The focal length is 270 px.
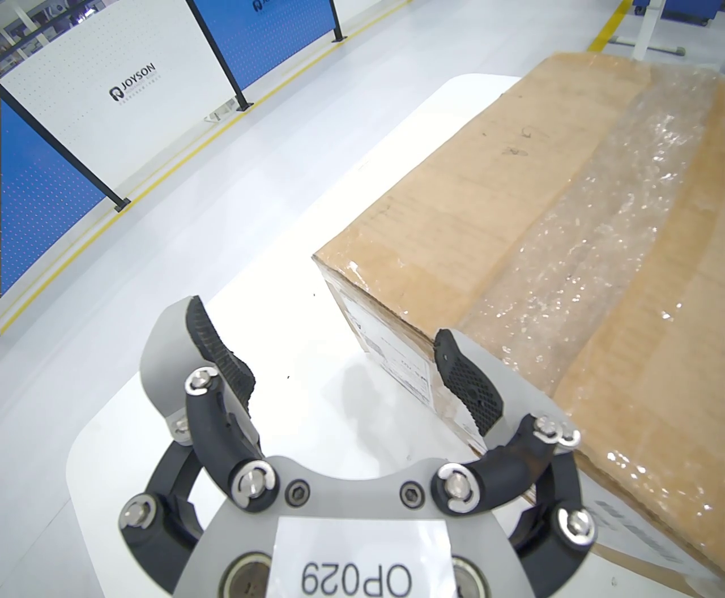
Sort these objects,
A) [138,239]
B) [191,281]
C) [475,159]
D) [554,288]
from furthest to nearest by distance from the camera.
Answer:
[138,239] > [191,281] > [475,159] > [554,288]

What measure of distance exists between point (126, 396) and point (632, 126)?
57.3 cm

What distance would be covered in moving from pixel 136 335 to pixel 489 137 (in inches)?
66.42

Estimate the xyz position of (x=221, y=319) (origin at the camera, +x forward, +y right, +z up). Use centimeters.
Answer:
(37.5, -17.9, -1.9)

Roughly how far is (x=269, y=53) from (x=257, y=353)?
125.51 inches

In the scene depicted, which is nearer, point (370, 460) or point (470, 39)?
point (370, 460)

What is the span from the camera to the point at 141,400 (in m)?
0.339

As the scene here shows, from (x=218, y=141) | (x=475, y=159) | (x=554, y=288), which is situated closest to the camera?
(x=554, y=288)

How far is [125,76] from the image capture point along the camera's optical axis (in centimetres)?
175.4

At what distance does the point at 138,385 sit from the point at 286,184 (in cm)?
156.0

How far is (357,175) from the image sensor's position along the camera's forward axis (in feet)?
1.536

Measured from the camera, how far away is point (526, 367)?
0.098 metres

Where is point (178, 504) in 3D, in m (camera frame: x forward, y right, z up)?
(0.072, -0.048, -0.056)

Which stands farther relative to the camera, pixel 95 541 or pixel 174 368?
pixel 95 541

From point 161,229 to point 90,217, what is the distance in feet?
2.795

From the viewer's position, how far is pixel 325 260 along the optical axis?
0.464 ft

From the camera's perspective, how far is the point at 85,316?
1.540m

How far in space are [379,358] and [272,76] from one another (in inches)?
130.03

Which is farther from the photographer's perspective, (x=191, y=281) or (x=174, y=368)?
(x=191, y=281)

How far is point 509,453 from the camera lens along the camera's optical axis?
0.227ft

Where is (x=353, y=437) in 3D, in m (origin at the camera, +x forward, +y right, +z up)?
(0.258, 0.002, -0.126)

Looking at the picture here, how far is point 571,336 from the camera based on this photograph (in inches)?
4.21

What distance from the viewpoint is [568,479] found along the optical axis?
69mm
